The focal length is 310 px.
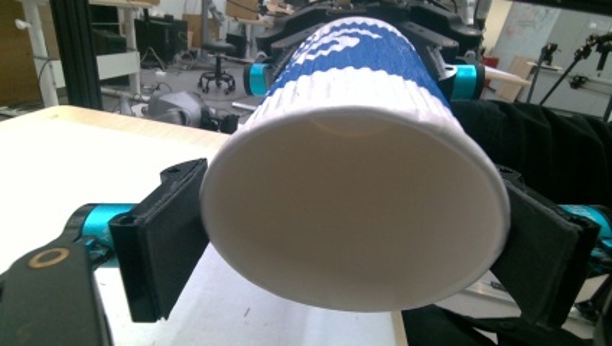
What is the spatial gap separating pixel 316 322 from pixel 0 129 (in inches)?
19.91

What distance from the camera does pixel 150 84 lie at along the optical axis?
2892 millimetres

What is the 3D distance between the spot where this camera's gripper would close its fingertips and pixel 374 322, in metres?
0.175

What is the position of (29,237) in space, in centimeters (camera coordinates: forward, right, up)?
(26.4, -23.5, -5.5)

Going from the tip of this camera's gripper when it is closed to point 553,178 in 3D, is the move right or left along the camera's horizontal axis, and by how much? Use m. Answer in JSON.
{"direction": "right", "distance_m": 0.232}

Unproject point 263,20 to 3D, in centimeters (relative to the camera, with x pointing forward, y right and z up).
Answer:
(239.8, -32.9, 116.9)

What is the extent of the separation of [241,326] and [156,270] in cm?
17.7

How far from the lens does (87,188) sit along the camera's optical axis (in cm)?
33.8

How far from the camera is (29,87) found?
2035 millimetres

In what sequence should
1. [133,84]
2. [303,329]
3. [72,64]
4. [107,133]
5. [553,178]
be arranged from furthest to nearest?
[133,84]
[72,64]
[107,133]
[553,178]
[303,329]

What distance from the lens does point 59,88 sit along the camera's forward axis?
186.0 cm

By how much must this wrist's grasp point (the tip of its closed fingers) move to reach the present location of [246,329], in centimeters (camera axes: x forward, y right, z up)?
(10.7, -5.2, -10.3)

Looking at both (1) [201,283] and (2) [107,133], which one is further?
(2) [107,133]

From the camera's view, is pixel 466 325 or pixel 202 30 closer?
pixel 466 325

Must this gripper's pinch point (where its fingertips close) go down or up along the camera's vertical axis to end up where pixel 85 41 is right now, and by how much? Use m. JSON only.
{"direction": "up", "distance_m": 0.468}

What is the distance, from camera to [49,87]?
1.768 metres

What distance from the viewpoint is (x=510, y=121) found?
29.1cm

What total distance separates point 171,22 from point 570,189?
14.408 ft

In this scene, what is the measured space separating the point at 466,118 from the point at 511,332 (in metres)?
0.258

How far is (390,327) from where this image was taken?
240mm

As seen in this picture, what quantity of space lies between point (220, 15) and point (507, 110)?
14.285 ft

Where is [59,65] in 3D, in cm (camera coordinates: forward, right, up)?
(174.5, -138.4, 60.4)

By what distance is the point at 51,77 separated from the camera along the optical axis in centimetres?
174.4

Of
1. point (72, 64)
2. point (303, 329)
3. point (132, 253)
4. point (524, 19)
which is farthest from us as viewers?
point (524, 19)

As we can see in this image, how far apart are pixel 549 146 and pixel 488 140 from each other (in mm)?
61

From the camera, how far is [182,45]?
154.72 inches

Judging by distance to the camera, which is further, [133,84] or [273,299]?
[133,84]
